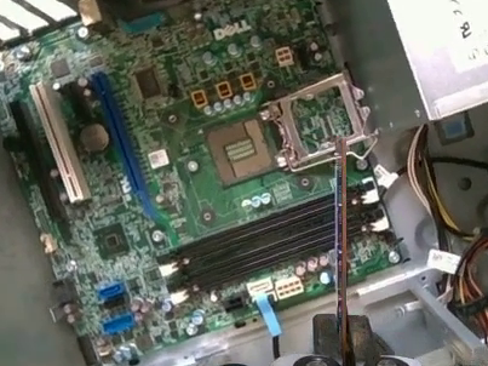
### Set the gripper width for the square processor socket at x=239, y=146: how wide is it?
~41 millimeters

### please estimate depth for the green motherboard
~344 millimeters

